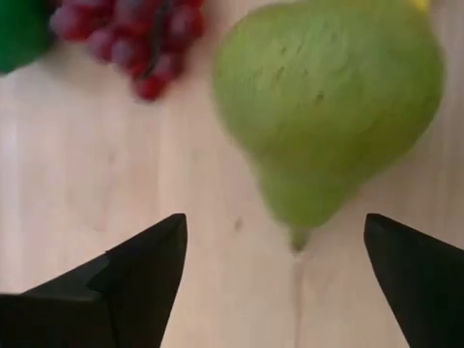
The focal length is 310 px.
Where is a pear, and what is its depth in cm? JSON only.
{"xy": [326, 106], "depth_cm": 8.9}
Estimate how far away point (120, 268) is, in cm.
6.7
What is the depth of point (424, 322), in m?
0.078
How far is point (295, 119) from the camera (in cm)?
9.2
